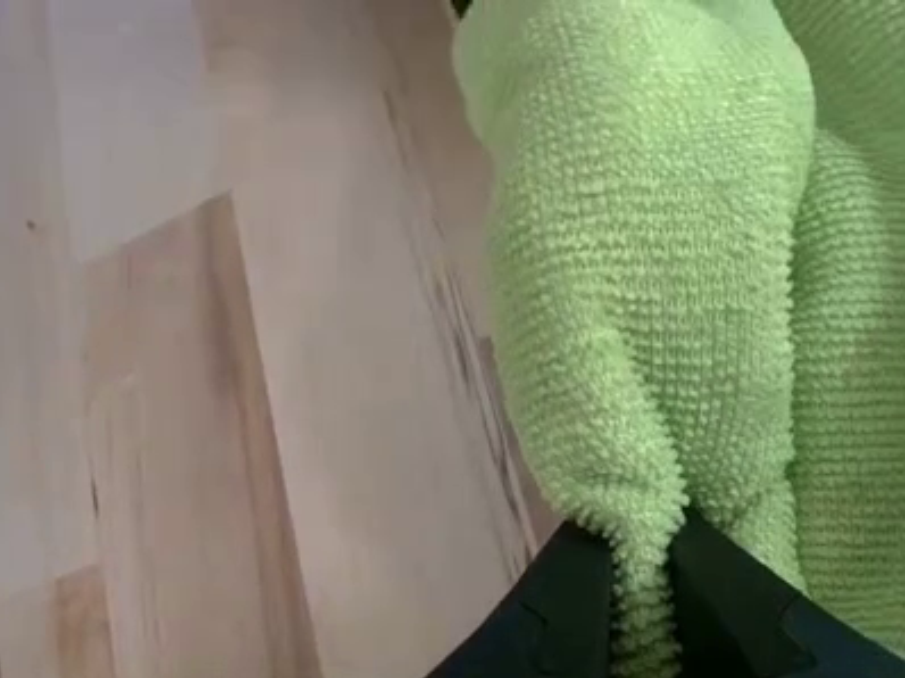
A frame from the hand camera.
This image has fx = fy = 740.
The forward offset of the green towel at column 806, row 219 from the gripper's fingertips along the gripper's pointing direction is 0.04 meters.
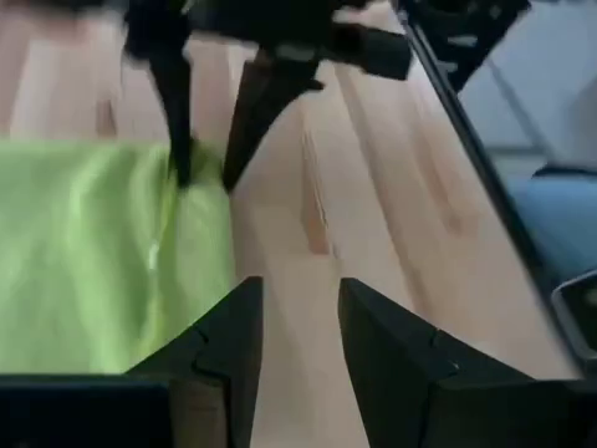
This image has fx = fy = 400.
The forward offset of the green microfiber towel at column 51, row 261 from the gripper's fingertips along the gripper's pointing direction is 0.07 meters.
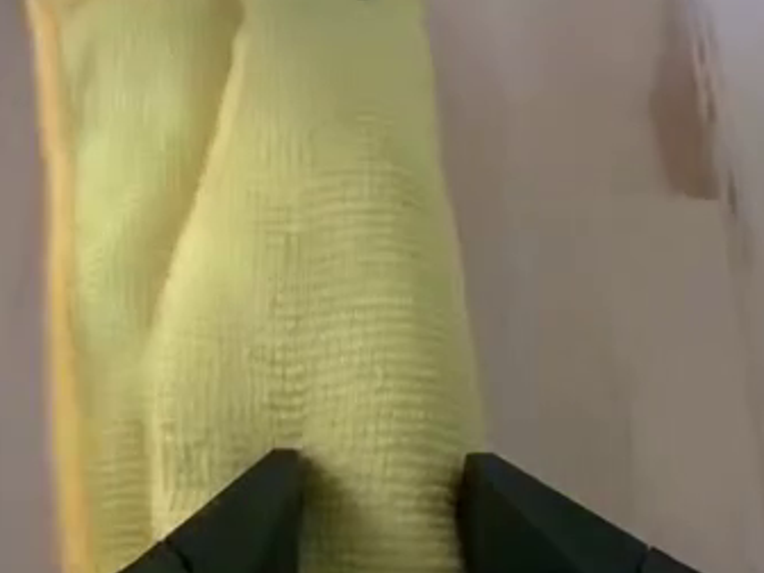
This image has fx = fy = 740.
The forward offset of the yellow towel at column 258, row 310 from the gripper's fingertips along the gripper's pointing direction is 0.01 meters.
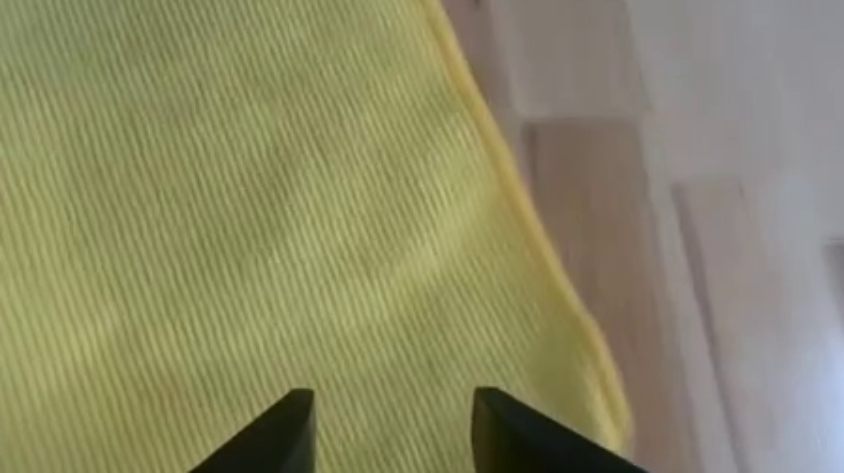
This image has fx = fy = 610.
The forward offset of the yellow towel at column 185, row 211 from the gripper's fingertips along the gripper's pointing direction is 0.05 meters.
